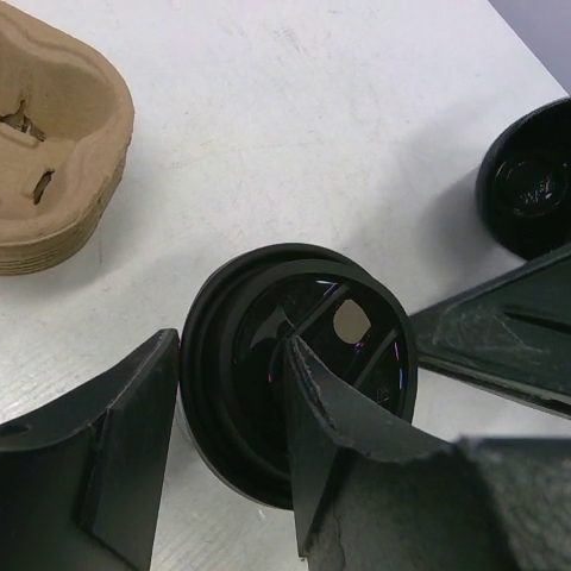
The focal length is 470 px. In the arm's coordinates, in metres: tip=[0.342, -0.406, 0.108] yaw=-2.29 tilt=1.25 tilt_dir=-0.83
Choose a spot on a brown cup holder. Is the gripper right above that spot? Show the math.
Brown cup holder: pixel (0, 119)
Going straight down, the gripper lands at: (229, 344)
Offset right in the image ~ -0.098 m
Offset up in the image ~ 0.118 m
Image right, in the arm's axes = (cos(yaw), sin(yaw)) = (cos(-2.29), sin(-2.29)) = (-0.659, -0.752)
Image up, in the arm's axes = (-sin(yaw), cos(yaw)) = (0.752, -0.659)
Move = offset right * image right + offset up * image up = -0.098 * (-0.659, -0.752) + 0.118 * (0.752, -0.659) = (0.153, -0.004) m
Goal = tip + move = (0.342, -0.406) + (0.153, -0.004) = (0.495, -0.410) m
Distance to move = sqrt(0.153**2 + (-0.004)**2) = 0.153 m
Lined up (within 0.02 m)? 0.153 >= 0.02, so no
